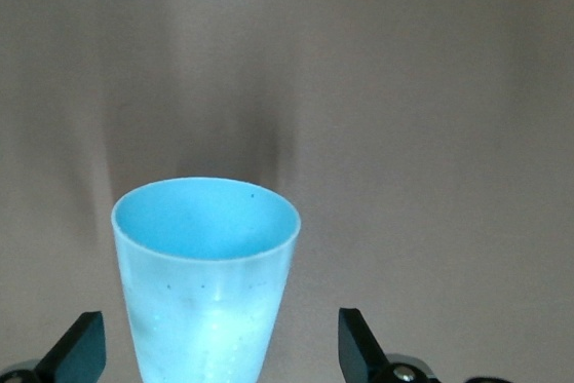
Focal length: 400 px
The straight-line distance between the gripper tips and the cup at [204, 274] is 4.5 cm.
